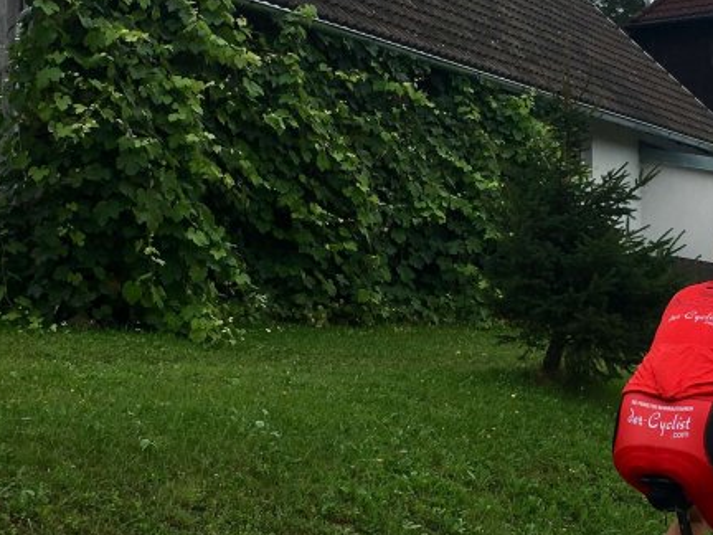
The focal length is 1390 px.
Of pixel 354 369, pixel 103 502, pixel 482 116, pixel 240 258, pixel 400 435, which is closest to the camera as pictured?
pixel 103 502

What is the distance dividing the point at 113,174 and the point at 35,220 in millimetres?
875

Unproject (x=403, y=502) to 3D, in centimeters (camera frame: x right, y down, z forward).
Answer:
(25, 125, 741)

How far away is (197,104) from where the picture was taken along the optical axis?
511 inches

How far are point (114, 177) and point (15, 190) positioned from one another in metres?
1.13

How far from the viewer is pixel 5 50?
13.8m

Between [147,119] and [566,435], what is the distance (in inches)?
201

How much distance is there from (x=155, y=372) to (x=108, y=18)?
4.58 metres

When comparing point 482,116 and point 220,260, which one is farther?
point 482,116

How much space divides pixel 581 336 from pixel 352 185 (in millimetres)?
4999

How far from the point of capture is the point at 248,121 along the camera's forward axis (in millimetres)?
14146

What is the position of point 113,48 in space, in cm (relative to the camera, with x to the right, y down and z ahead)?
(-219, -198, 1278)

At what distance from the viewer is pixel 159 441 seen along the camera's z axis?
7.16 metres

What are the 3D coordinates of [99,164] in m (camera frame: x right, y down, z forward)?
(-2.24, -0.91, 12.42)

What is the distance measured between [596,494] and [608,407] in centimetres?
224

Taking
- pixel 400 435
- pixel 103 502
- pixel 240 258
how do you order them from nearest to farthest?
1. pixel 103 502
2. pixel 400 435
3. pixel 240 258

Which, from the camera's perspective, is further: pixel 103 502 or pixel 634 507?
pixel 634 507

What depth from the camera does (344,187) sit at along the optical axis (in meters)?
15.0

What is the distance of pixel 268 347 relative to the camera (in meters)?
12.1

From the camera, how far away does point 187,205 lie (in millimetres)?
12552

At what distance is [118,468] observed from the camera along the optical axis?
21.9ft

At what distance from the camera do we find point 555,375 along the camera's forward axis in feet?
37.1

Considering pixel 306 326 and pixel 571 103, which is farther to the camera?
pixel 306 326
